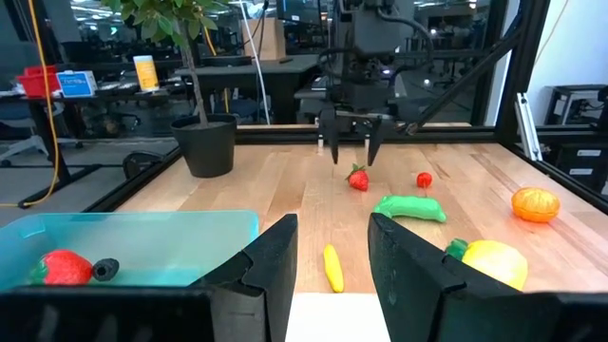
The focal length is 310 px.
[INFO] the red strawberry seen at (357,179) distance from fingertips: 0.41 meters
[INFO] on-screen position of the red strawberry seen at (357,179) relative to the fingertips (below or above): above
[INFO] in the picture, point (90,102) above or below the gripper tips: above
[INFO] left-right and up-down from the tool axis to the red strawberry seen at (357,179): 0.07 meters right, then 0.13 meters down
